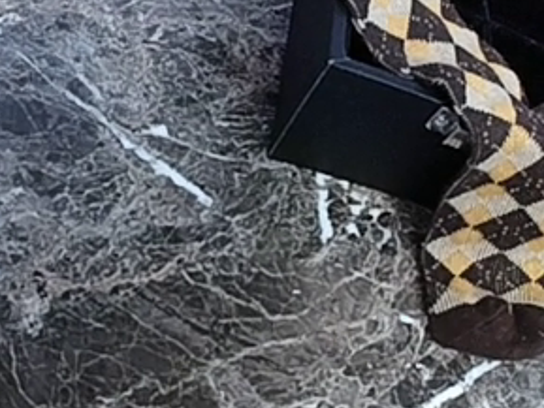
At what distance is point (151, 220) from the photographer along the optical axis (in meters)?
0.27

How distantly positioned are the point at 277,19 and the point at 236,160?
9.3 cm

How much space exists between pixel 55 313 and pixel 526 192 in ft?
0.67

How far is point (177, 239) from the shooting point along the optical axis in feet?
0.88

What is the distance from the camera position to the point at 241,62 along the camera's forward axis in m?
0.32

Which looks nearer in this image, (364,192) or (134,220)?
(134,220)

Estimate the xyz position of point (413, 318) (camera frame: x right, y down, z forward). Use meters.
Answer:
(0.065, 0.052, 0.290)

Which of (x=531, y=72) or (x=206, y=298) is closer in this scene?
(x=206, y=298)

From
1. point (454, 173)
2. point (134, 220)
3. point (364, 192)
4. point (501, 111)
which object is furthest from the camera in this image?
point (364, 192)

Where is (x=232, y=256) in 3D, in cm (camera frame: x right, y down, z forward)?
(-1.7, 2.2, 27.4)

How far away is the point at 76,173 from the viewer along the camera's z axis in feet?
0.88

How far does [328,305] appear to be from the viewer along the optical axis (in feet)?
0.92

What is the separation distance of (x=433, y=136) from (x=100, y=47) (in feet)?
0.53

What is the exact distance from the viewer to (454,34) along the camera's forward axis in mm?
284

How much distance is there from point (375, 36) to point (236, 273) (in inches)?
4.50

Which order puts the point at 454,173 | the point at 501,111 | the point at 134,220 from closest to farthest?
the point at 501,111 < the point at 134,220 < the point at 454,173

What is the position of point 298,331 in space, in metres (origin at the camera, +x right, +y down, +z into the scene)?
(0.011, 0.054, 0.270)

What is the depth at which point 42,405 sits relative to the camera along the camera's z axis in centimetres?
22.5

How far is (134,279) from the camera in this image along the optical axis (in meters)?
0.26

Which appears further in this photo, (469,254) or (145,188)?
(469,254)

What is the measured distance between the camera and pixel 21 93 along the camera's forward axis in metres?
0.28

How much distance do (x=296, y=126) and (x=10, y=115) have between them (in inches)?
4.97

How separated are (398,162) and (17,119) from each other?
171 mm
